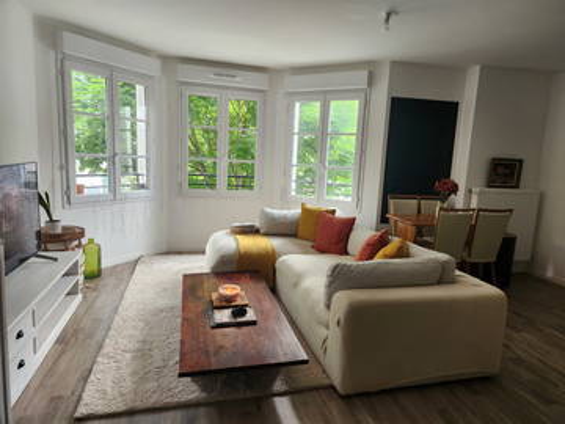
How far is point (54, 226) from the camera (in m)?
3.373
